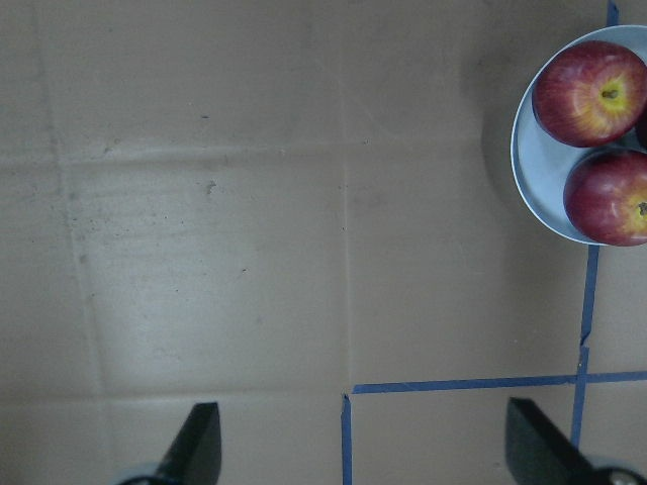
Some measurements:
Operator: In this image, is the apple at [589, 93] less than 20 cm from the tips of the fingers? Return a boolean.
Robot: False
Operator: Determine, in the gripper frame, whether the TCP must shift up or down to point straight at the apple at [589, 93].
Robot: Up
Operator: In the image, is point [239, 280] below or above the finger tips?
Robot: Above
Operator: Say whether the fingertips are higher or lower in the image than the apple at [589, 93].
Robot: Lower
